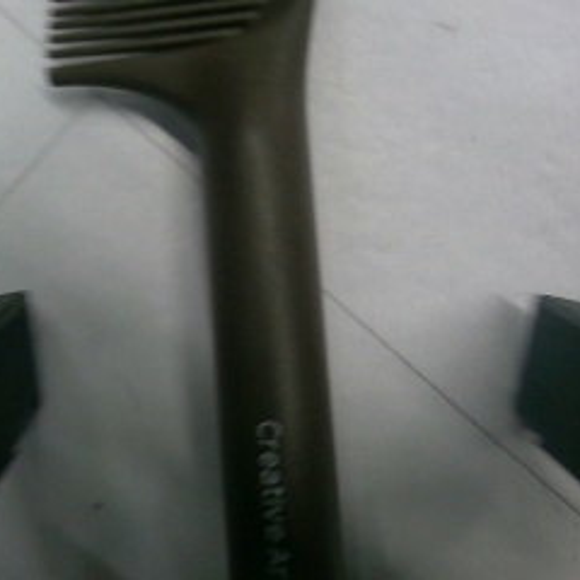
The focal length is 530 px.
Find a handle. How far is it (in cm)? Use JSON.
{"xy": [271, 351], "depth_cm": 8.2}
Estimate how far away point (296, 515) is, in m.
0.080
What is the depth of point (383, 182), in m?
0.099
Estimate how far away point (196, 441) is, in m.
0.098
